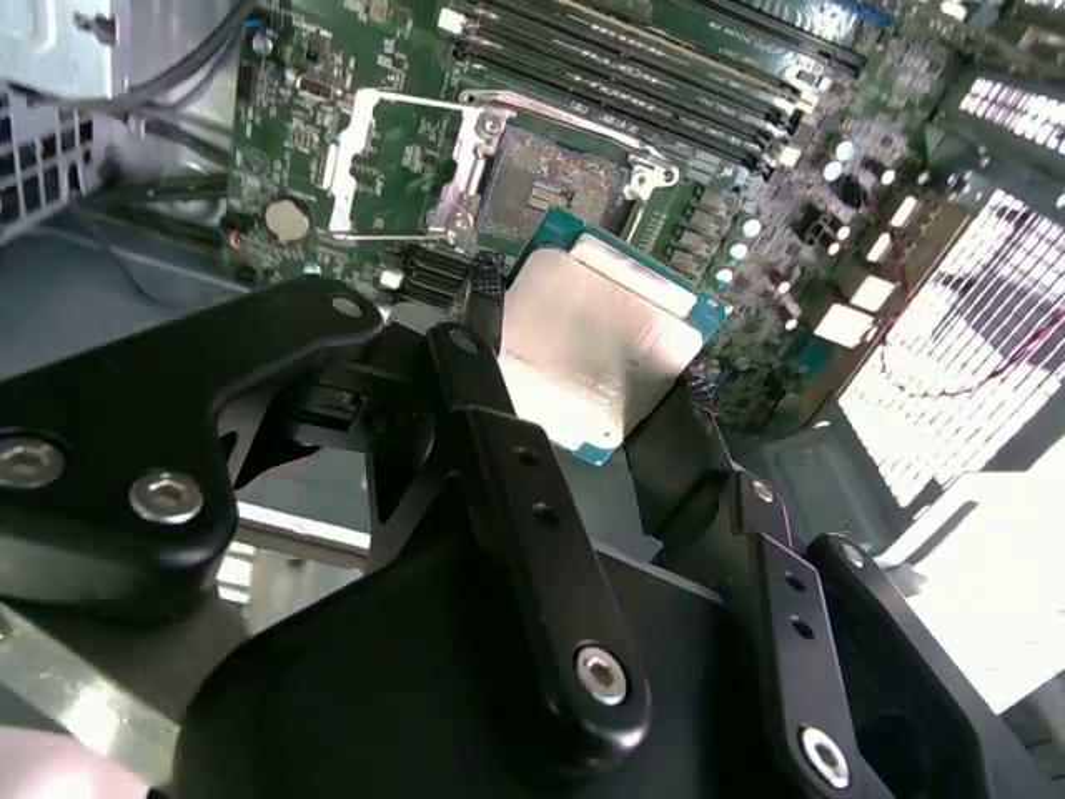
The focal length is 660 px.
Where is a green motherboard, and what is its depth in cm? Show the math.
Pixel: (738, 137)
Endpoints: (228, 214), (932, 214)
Size in the image = 932 - 228 = 704 px
Actual size ≈ 32.2 cm
Depth = focal length · actual size / size in the image = 660 · 32.2 / 704 = 30.2 cm
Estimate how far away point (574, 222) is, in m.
0.138
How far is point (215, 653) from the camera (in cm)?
6.1
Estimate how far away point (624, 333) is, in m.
0.142
